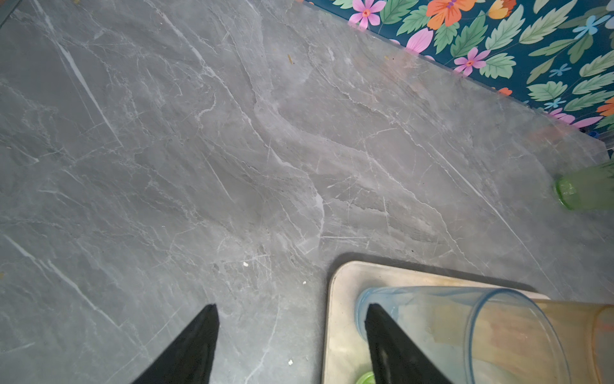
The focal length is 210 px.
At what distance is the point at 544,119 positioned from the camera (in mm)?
483

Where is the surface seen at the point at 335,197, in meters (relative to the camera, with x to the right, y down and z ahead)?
(0.054, 0.005, 0.287)

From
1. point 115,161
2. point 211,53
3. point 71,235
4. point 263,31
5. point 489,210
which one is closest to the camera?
point 71,235

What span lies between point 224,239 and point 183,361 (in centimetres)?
17.7

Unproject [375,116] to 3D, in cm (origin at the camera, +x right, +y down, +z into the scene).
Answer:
(12.9, -11.6, 34.5)

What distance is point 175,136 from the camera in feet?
0.82

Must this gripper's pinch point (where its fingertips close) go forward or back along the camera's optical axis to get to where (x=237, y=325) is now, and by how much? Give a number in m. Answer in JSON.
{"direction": "forward", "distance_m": 0.125}

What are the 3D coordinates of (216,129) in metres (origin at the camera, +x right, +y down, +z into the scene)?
(-0.098, -0.074, 0.266)

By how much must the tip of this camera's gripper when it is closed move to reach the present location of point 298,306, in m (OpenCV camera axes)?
(0.004, 0.066, 0.146)

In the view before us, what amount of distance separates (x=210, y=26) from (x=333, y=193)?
10.87 inches

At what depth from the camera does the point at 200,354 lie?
7.7 centimetres

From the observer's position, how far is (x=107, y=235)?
0.683ft

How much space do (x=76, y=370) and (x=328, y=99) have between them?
0.39 metres

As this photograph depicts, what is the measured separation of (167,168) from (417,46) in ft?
1.66

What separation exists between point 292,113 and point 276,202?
0.407 ft

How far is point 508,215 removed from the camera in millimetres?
371

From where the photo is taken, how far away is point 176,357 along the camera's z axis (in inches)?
2.57

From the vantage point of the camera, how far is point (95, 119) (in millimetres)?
231

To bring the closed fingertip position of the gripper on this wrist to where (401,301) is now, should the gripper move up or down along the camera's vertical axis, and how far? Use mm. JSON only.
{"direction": "down", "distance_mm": 38}

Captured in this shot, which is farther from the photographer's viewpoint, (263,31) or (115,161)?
(263,31)

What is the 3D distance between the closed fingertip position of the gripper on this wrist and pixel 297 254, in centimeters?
16.1

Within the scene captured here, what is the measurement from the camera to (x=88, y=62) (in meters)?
0.24

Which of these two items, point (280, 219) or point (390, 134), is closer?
point (280, 219)

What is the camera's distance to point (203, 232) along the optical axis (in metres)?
0.23

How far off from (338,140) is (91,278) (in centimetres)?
31.0

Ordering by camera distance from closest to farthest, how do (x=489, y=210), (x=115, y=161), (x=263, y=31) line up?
(x=115, y=161), (x=263, y=31), (x=489, y=210)

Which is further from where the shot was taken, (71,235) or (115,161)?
(115,161)
